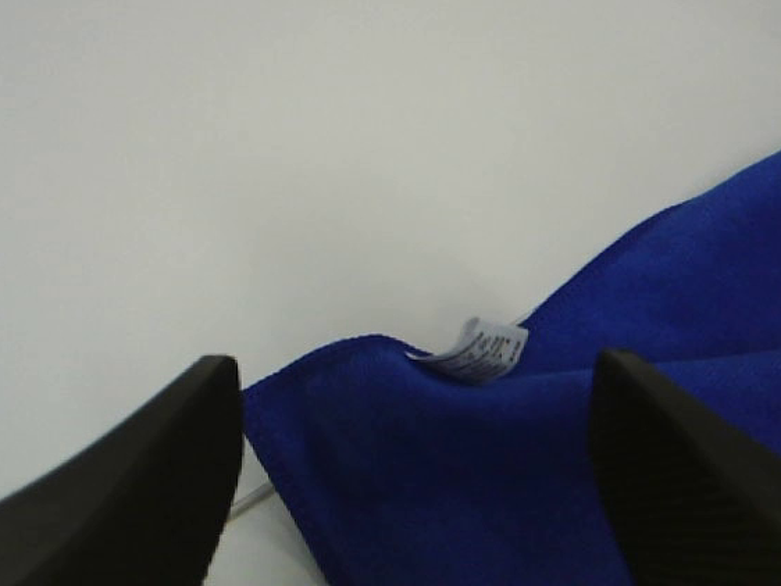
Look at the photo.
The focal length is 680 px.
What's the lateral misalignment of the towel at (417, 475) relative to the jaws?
0.2 centimeters right
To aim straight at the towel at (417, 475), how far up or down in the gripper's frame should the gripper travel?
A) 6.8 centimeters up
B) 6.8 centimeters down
B
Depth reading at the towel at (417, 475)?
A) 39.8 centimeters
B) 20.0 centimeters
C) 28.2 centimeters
B
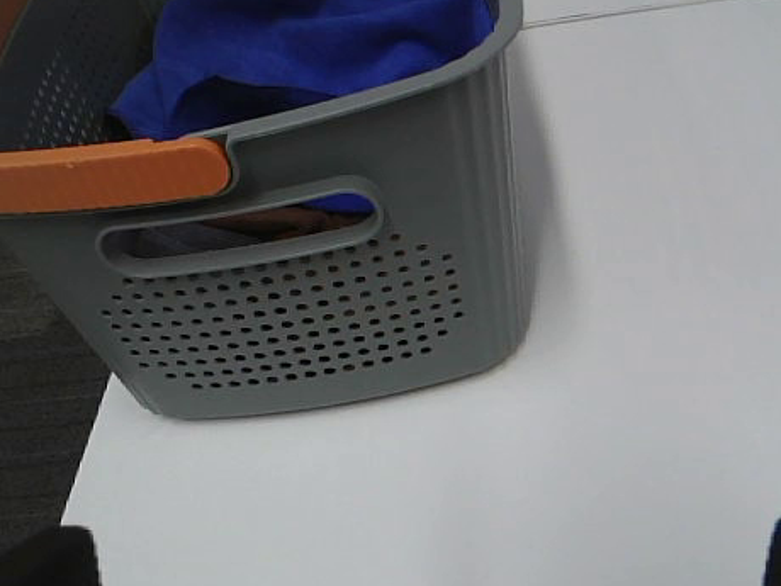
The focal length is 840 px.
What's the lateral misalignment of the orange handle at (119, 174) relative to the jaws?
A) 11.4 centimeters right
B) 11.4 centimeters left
B
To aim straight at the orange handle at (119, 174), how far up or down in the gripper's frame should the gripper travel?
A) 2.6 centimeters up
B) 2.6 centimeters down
A
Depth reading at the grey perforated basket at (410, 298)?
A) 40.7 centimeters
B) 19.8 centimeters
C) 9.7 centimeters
A
